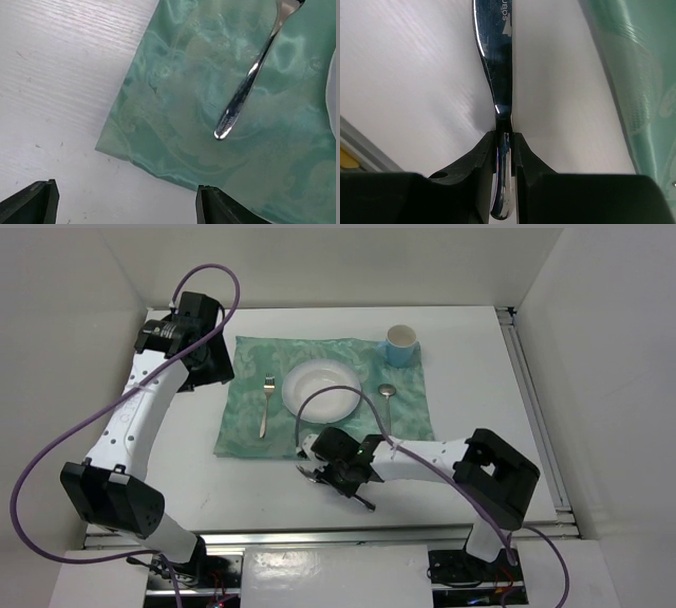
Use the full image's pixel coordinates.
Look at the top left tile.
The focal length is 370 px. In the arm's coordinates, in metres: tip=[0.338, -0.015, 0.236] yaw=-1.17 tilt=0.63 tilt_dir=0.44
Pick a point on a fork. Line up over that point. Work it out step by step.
Fork: pixel (289, 6)
Going straight down, the gripper lands at: (140, 112)
Offset right in the picture ≈ 0.131 m
Offset up in the picture ≈ 0.097 m
Picture right, in the arm's axes = (cos(yaw), sin(yaw)) = (cos(-1.17), sin(-1.17)) = (0.390, -0.921)
Picture up, in the arm's axes = (-sin(yaw), cos(yaw)) = (0.921, 0.390)
Move = offset right × picture right + offset up × picture up = 0.131 × (0.390, -0.921) + 0.097 × (0.921, 0.390) = (0.140, -0.083) m
New position = tip + move = (0.338, -0.015) + (0.140, -0.083) = (0.478, -0.098) m
Distance to move = √(0.140² + (-0.083)²) = 0.163 m
Lined up before the move (within 0.02 m)? 0.163 ≥ 0.02, so no
